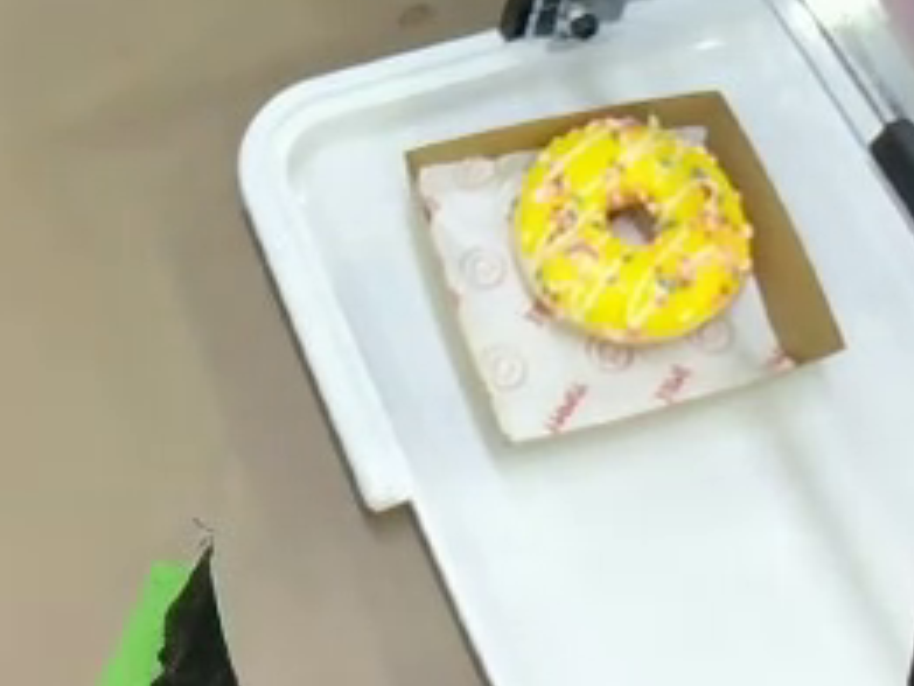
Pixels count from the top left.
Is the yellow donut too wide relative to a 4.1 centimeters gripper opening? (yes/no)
Yes
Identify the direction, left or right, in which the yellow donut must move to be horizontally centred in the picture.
Left
